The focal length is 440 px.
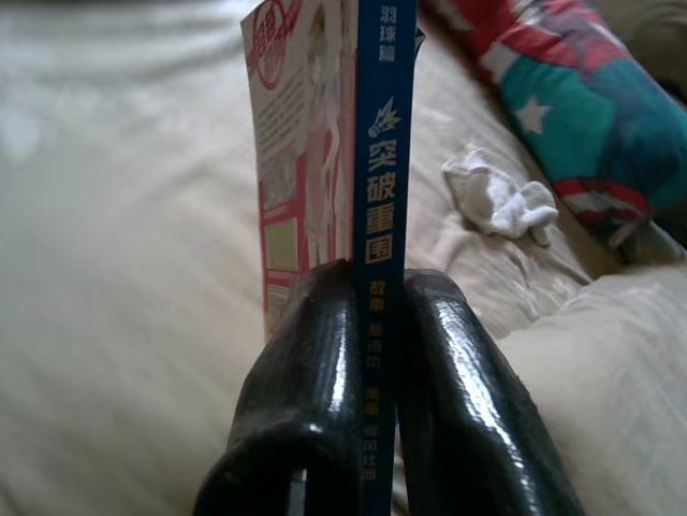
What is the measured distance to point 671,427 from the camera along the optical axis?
29.3cm

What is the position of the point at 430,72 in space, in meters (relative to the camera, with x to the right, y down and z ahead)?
(0.151, -0.300, 0.709)

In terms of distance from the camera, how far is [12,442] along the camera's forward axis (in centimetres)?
17.7

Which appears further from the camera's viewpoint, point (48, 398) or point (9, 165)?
point (9, 165)

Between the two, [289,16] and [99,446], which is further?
[99,446]

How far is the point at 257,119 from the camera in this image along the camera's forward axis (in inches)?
8.10

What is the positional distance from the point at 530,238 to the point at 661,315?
19.3 cm

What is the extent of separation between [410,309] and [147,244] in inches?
9.29

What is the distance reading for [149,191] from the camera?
0.294 m

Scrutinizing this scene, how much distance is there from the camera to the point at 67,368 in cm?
20.2

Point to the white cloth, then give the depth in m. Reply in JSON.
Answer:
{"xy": [499, 198], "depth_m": 0.568}

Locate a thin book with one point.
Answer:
(344,140)

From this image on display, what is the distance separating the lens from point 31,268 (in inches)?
8.62

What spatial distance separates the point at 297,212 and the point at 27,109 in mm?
225

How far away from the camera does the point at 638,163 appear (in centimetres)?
60.4

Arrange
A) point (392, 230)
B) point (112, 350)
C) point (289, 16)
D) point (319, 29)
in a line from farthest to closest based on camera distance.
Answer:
1. point (112, 350)
2. point (289, 16)
3. point (319, 29)
4. point (392, 230)

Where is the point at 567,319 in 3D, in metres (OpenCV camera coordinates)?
(0.221, 0.065, 0.412)

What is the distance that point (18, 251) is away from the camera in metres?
0.221

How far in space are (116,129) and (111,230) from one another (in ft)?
0.301
